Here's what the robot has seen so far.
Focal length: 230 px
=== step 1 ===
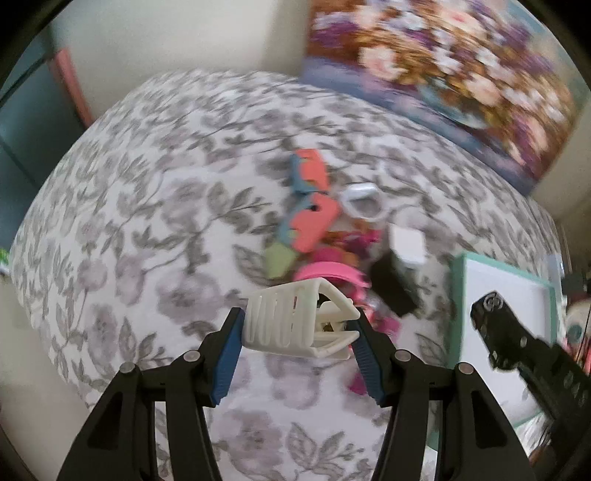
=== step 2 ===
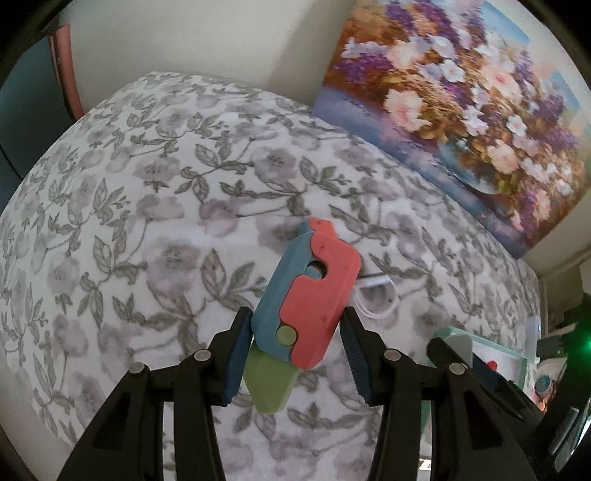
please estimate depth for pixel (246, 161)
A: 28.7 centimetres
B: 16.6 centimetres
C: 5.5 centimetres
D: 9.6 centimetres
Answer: A
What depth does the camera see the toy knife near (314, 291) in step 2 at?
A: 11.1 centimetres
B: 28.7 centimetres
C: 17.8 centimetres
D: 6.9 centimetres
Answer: A
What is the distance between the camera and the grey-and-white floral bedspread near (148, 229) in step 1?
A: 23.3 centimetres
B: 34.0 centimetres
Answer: A
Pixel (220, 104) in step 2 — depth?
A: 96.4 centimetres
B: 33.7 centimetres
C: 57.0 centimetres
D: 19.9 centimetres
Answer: B
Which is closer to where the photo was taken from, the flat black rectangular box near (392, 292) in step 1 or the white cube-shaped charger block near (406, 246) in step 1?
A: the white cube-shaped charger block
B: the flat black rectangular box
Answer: B
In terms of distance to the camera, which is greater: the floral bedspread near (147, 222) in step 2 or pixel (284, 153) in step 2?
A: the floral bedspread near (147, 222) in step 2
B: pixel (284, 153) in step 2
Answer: B
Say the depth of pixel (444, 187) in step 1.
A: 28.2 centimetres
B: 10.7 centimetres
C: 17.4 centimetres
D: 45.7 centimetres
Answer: A
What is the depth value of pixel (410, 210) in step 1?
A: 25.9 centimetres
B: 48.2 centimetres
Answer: A
